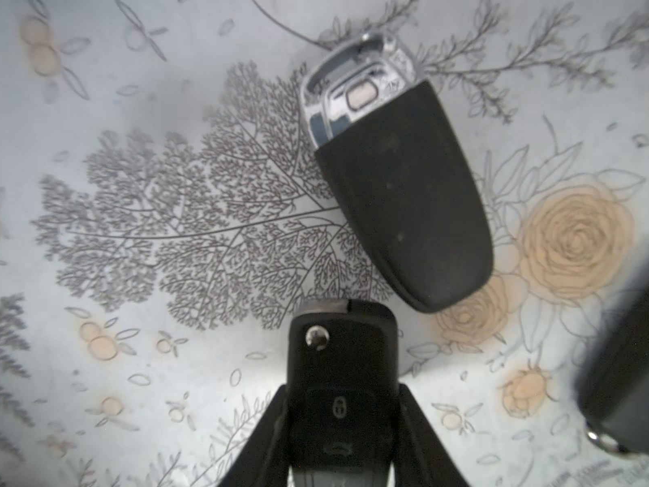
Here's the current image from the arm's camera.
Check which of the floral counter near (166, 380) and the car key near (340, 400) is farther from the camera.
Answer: The floral counter.
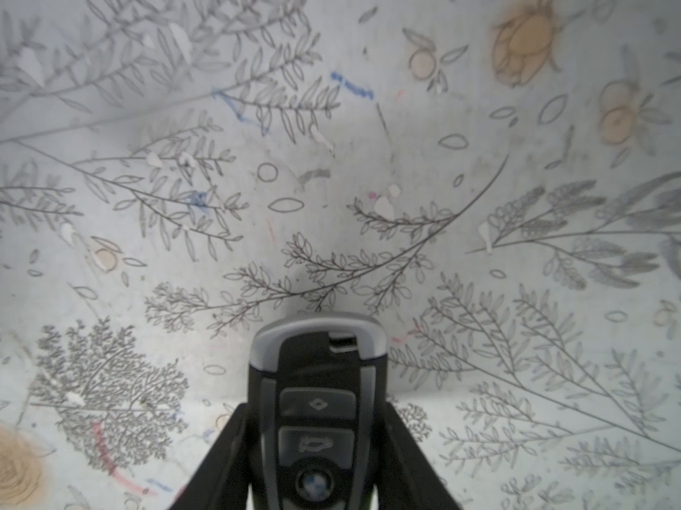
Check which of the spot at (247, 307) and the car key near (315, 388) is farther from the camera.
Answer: The spot at (247, 307).
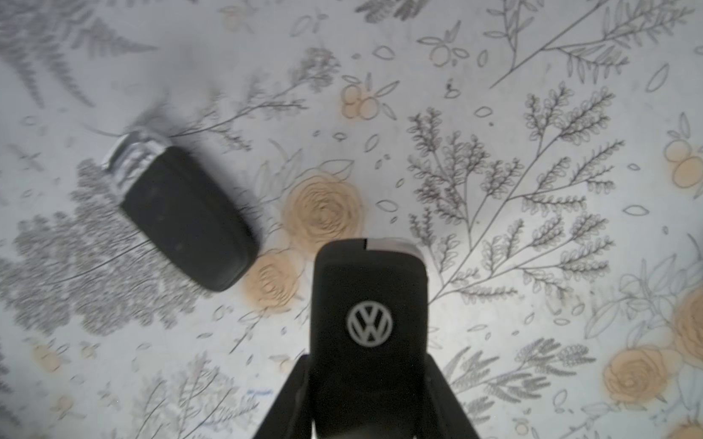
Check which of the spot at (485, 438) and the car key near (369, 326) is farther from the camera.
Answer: The spot at (485, 438).
